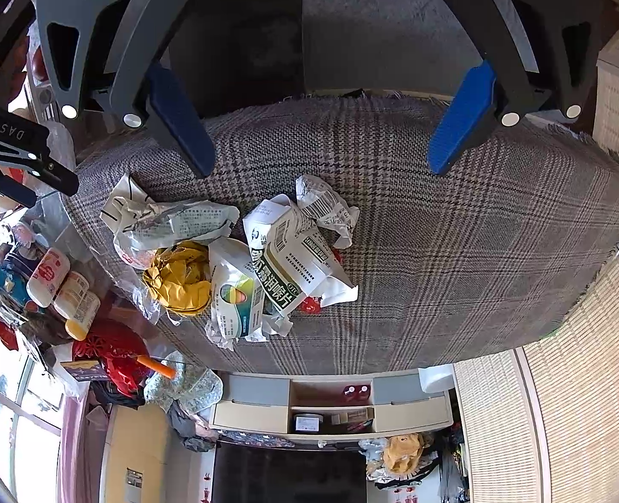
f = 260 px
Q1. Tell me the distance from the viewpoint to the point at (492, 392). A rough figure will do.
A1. I'd say 28 inches.

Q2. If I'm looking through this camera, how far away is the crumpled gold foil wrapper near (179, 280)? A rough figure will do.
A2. Close to 9 inches.

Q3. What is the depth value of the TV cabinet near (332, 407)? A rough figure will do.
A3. Approximately 54 inches.

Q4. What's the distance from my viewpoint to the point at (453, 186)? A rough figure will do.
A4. It's roughly 9 inches from the lens.

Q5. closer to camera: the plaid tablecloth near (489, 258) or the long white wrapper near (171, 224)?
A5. Pretty sure it's the long white wrapper.

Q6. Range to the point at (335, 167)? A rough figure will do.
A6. That's 9 inches.

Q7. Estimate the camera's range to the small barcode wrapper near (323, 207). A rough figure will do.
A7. Its depth is about 9 inches.

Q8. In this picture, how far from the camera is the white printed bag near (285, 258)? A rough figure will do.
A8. I'd estimate 9 inches.

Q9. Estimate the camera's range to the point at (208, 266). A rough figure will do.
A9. Depth: 10 inches.

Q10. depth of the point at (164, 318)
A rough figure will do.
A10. It's roughly 17 inches from the lens.

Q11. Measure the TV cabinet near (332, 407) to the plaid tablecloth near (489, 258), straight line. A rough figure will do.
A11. 57 inches

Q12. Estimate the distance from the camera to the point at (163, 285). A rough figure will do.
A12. 9 inches from the camera.

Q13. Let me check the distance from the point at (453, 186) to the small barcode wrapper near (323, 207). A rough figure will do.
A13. ~5 inches

